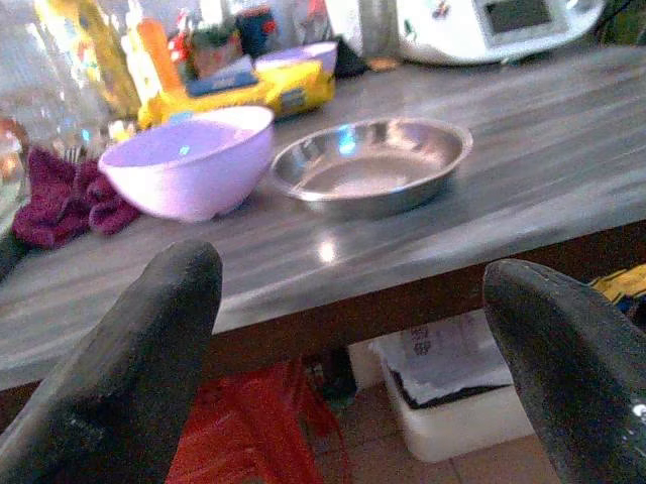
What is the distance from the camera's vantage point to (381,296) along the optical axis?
259mm

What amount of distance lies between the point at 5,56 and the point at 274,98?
1.745 ft

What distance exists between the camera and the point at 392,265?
254mm

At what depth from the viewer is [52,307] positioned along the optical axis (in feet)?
0.933

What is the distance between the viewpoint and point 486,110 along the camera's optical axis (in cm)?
43.4

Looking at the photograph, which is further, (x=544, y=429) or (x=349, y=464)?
(x=349, y=464)

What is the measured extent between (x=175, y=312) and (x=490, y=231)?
227 millimetres

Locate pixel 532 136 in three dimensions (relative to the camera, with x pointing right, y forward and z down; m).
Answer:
(0.178, 0.355, -0.093)

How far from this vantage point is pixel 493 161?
1.081 feet

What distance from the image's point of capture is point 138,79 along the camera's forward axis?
0.659 metres

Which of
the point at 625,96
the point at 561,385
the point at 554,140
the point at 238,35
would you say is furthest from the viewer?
the point at 238,35

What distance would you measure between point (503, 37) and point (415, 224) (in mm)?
449

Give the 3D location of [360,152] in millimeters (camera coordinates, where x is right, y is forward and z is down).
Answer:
(30, 372, -82)

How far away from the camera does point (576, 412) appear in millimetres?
69

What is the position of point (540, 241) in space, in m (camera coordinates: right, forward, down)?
(0.133, 0.257, -0.001)

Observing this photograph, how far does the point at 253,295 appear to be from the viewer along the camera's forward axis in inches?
9.96

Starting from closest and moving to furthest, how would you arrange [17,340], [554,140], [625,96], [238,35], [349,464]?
[17,340] → [554,140] → [625,96] → [238,35] → [349,464]

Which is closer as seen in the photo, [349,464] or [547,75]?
[547,75]

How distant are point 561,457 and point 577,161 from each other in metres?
0.291

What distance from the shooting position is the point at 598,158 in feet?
0.990

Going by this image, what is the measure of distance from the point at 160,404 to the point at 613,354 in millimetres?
73

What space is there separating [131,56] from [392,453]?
905 millimetres

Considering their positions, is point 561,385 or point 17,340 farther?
point 17,340
